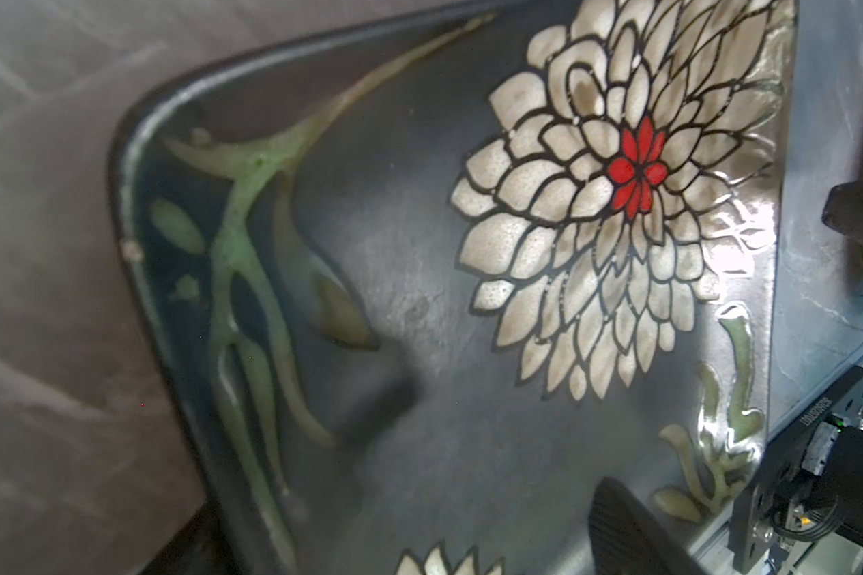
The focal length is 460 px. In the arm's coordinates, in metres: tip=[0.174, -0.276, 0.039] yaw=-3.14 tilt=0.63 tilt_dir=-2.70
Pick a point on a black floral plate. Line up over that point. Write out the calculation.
Black floral plate: pixel (447, 216)
Where the gripper would land: (386, 470)
Offset right in the picture ≈ 0.017 m
Offset up in the picture ≈ 0.053 m
Picture right, in the arm's axes = (cos(yaw), sin(yaw)) = (cos(-3.14), sin(-3.14)) = (-1.000, -0.002)
Picture up, in the arm's axes = (-sin(yaw), cos(yaw)) = (0.002, -1.000)
Move = offset right × picture right + offset up × picture up = 0.017 × (-1.000, -0.002) + 0.053 × (0.002, -1.000) = (-0.017, -0.053) m
Goal = tip + move = (0.174, -0.276) + (-0.017, -0.053) = (0.157, -0.329) m
Length of the move = √((-0.017)² + (-0.053)²) = 0.056 m
Lined up before the move (within 0.02 m)? 0.056 ≥ 0.02, so no
